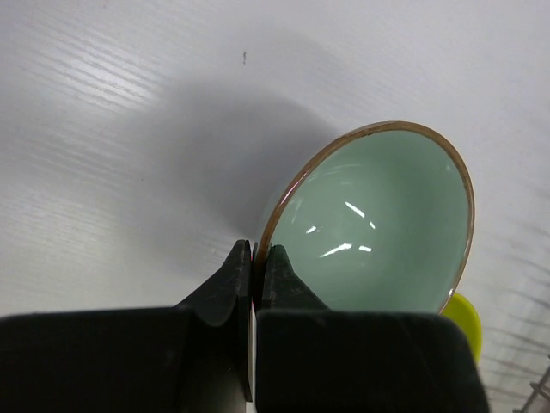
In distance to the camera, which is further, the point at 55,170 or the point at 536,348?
the point at 536,348

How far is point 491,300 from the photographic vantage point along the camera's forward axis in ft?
0.977

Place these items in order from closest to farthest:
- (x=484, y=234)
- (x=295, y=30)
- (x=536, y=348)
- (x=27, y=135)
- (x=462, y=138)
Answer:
(x=27, y=135) → (x=295, y=30) → (x=462, y=138) → (x=484, y=234) → (x=536, y=348)

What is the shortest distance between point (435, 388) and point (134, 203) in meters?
0.185

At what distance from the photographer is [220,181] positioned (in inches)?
7.84

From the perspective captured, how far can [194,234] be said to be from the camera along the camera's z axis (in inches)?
7.99

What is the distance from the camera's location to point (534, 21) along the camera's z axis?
23.6 centimetres

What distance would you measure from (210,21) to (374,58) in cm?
10.0

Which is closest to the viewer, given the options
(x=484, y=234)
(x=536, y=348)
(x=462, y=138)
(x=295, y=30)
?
(x=295, y=30)

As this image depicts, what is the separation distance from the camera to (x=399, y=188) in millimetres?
178

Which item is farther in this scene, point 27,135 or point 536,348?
point 536,348

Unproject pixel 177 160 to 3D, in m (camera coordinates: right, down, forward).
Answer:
(-0.056, -0.029, 0.189)

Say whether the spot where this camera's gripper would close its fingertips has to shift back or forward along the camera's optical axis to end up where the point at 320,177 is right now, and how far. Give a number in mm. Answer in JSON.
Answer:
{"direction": "forward", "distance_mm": 23}

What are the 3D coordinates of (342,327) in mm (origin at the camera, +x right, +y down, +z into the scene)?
(6, 12, 33)

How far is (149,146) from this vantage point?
0.600 ft

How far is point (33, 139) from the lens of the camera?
16.6cm

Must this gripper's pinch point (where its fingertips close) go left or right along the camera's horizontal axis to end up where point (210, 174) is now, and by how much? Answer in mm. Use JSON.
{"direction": "left", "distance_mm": 33}

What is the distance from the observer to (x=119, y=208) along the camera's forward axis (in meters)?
0.186

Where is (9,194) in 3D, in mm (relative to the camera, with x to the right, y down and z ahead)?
(-136, -9, 169)

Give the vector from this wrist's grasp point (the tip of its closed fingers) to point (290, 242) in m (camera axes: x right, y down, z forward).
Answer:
(0.013, 0.000, 0.026)

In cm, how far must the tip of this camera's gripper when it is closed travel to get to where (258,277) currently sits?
4.9

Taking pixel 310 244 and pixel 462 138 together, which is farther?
pixel 462 138

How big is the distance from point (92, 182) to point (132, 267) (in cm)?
5.3

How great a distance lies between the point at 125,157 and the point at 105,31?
62 millimetres

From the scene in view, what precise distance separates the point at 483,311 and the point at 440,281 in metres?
0.159

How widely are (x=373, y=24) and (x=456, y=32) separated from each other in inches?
2.49

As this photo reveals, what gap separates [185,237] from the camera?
0.201 m
